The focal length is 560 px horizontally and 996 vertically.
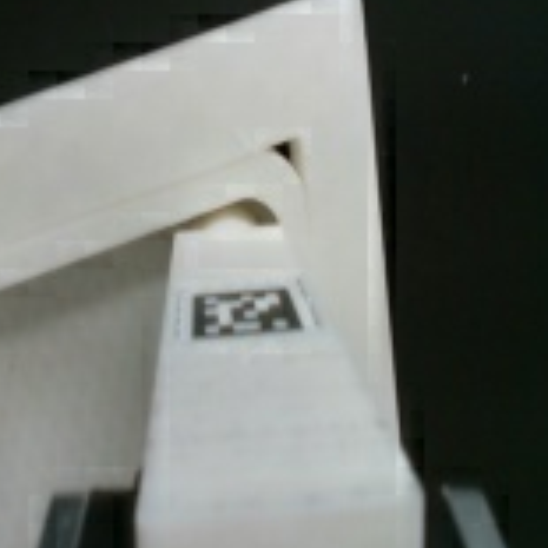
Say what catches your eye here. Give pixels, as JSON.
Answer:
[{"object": "leg", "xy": [263, 429]}]

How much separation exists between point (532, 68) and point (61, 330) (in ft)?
0.53

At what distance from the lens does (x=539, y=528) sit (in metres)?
0.21

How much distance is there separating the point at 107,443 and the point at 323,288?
8.1 cm

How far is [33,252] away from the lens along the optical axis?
5.90 inches

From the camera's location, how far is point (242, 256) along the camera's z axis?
115mm

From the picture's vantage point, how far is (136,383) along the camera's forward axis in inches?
7.33

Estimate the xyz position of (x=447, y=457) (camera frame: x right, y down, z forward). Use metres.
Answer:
(0.061, 0.037, 0.207)

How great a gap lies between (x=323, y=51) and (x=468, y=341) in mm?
87

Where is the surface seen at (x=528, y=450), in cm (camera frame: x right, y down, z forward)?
(9.1, 3.5, 21.0)

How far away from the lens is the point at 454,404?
8.03 inches

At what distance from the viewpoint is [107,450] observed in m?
0.19

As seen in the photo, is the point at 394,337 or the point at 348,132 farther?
the point at 394,337

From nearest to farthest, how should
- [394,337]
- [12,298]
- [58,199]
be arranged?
[58,199] → [12,298] → [394,337]

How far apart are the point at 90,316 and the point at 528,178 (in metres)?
0.15

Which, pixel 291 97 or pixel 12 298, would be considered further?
pixel 12 298

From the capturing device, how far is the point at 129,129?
148 mm

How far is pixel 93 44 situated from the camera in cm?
17.0
